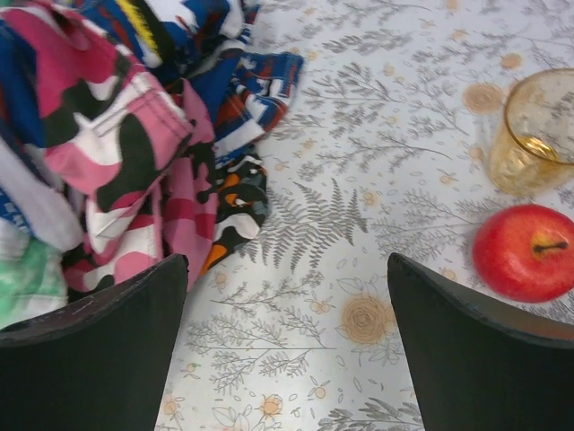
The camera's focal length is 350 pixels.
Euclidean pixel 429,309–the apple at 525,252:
20.3 cm.
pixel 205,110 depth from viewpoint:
35.2 cm.
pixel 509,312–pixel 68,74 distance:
27.1 cm.
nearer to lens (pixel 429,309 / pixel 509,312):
Pixel 509,312.
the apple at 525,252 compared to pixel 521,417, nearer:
Pixel 521,417.
